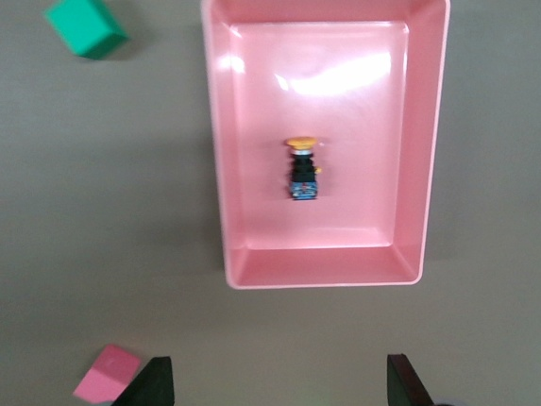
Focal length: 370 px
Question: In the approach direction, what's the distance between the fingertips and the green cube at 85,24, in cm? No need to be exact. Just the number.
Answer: 26

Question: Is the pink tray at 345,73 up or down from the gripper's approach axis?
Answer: up

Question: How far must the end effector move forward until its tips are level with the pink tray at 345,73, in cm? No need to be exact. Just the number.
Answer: 32

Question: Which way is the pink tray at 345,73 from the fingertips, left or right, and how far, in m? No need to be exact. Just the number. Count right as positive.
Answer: 0.07

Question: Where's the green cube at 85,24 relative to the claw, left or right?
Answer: left

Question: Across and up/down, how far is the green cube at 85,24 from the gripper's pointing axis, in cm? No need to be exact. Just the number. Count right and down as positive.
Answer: [-22, -25]

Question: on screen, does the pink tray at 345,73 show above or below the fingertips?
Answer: above

